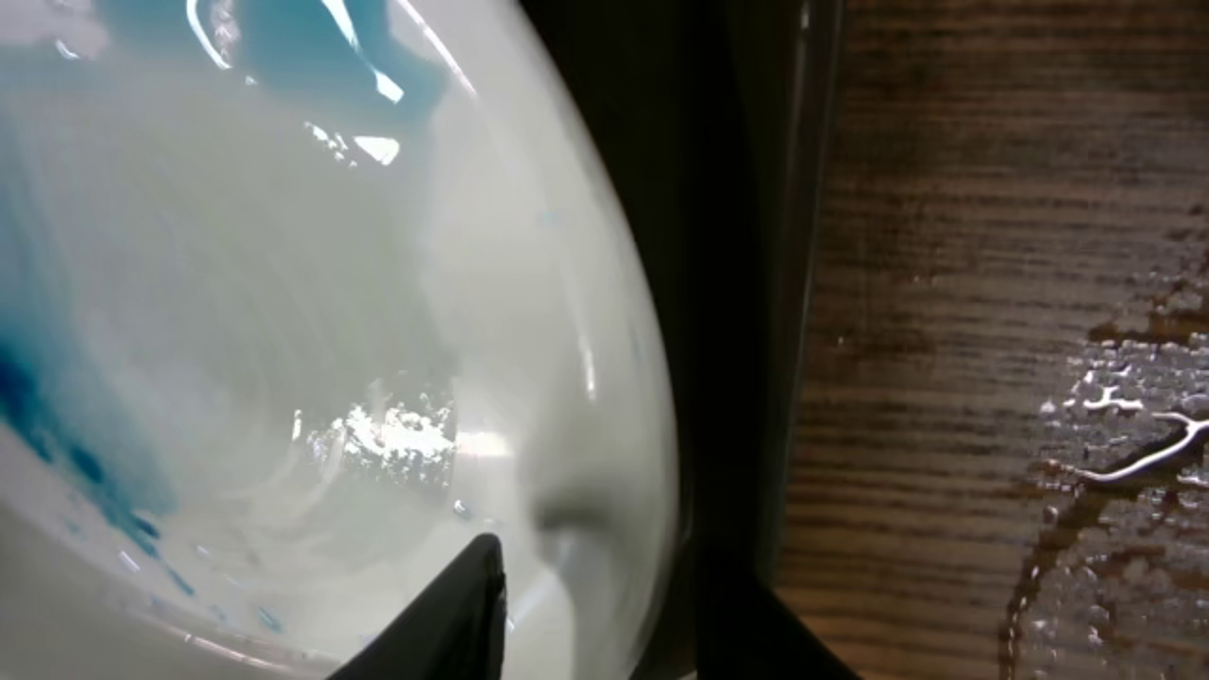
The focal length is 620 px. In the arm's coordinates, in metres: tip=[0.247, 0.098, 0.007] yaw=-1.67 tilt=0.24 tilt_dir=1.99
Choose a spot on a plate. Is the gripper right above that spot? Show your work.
Plate: pixel (333, 374)
Going straight down, the gripper lands at: (611, 512)
Gap right in the picture: about -0.050 m
Gap up in the picture: about 0.018 m
Picture right, in the arm's axes = (cos(yaw), sin(yaw)) = (cos(-1.67), sin(-1.67)) = (-0.099, -0.995)
Picture up, in the arm's axes = (-sin(yaw), cos(yaw)) = (0.995, -0.099)
Move = gap right * picture right + gap up * picture up = -0.050 * (-0.099, -0.995) + 0.018 * (0.995, -0.099) = (0.023, 0.048) m
New position = tip + move = (0.247, 0.098) + (0.023, 0.048) = (0.270, 0.146) m
Distance to move = sqrt(0.023^2 + 0.048^2) = 0.053 m
Lined up (within 0.02 m)? 0.053 >= 0.02, so no
